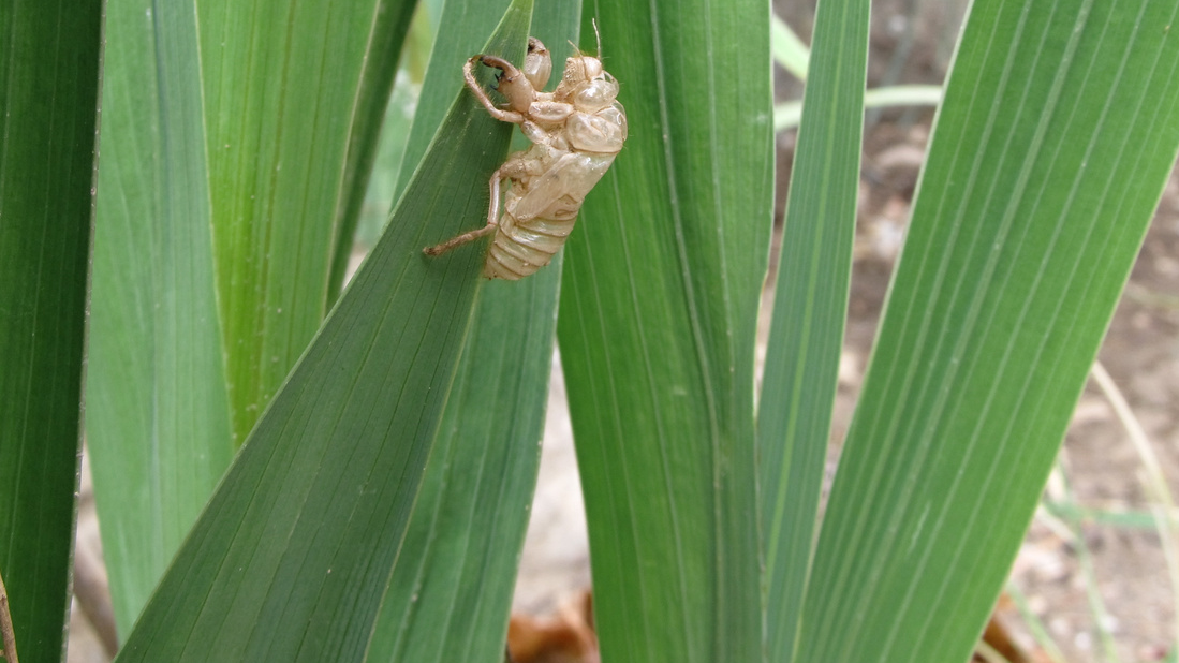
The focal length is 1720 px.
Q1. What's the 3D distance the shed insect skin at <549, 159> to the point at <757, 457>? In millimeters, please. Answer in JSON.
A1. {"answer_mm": 49}

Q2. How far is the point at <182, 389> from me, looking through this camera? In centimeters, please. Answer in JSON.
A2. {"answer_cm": 21.0}

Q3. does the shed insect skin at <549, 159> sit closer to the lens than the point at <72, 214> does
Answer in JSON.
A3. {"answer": false}

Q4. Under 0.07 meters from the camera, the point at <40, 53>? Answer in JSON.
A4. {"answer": false}

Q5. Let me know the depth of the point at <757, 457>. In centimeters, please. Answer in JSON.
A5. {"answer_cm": 21.9}

